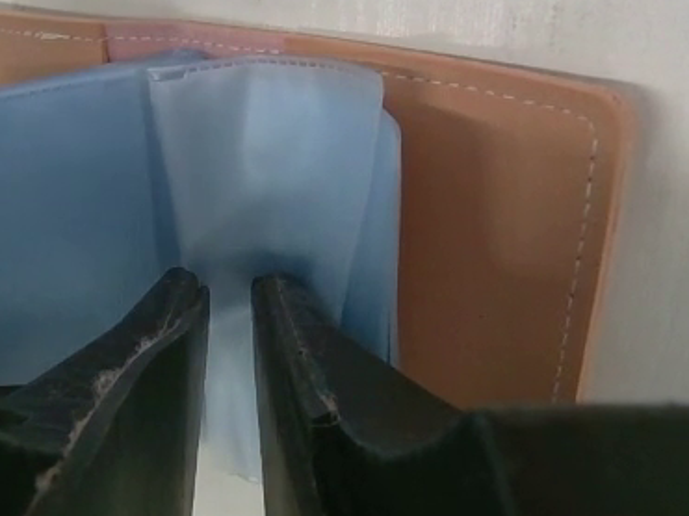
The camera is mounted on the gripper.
Q1. How far is the spot at (x=110, y=2) from where the picture was taken in centimetres?
A1. Approx. 14.4 centimetres

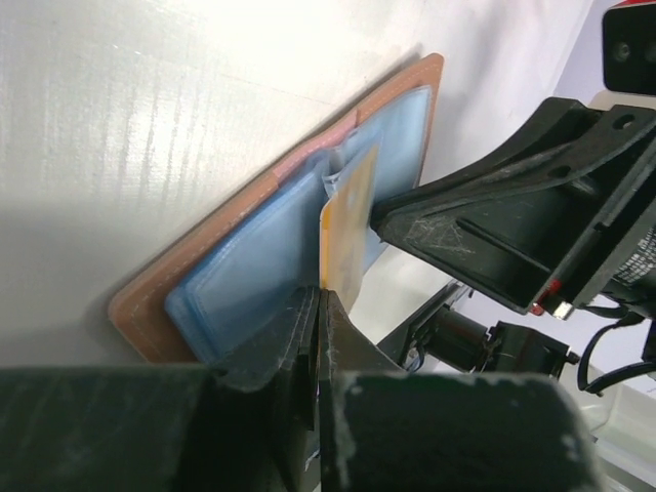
Q2. How far is the spot at (x=166, y=25) from where the picture was taken in centimetres?
A2. Approx. 7.5 centimetres

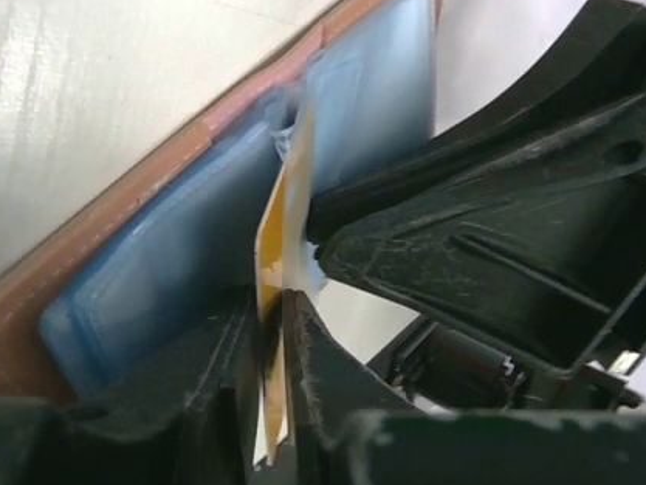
Q3. How far is the spot at (x=161, y=115) from where the picture was taken in centimetres?
A3. Approx. 10.6 centimetres

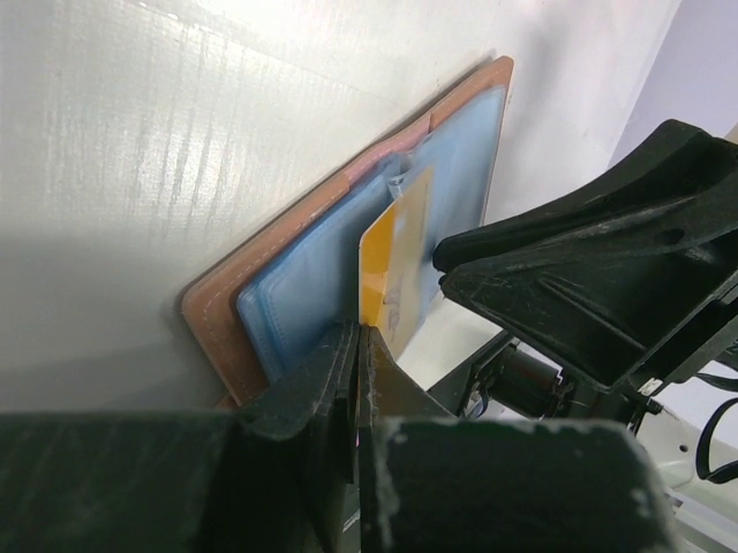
Q4. How far is the spot at (x=151, y=274) from where the picture was taken in centimetres?
A4. Approx. 9.0 centimetres

